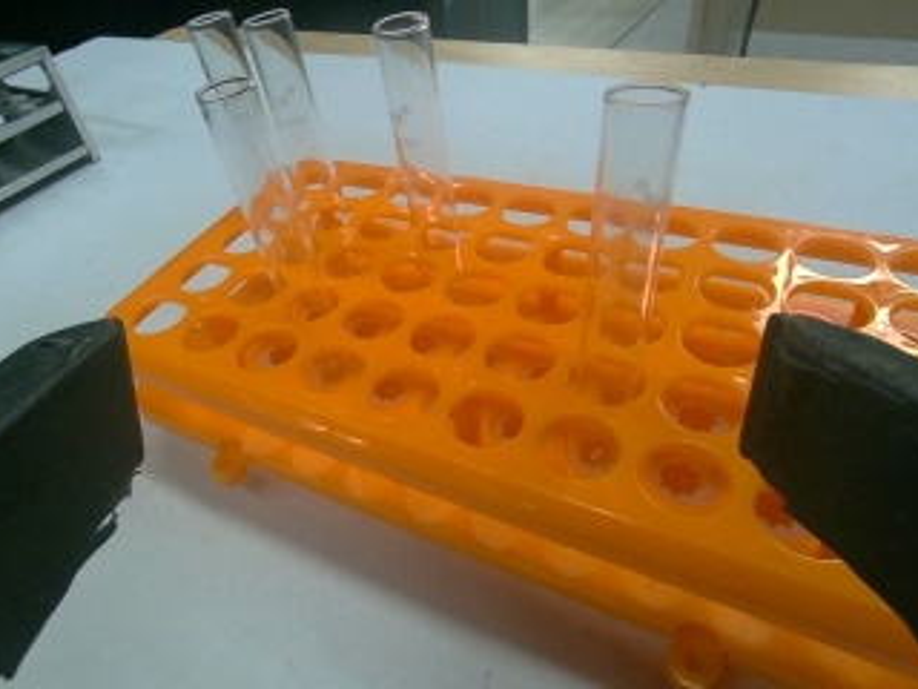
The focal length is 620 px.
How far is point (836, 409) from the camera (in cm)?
7.1
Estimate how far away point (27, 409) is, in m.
0.07
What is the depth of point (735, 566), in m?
0.12
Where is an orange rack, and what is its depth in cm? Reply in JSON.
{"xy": [385, 391], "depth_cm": 16.7}
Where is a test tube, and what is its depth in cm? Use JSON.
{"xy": [403, 33], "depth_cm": 15.9}
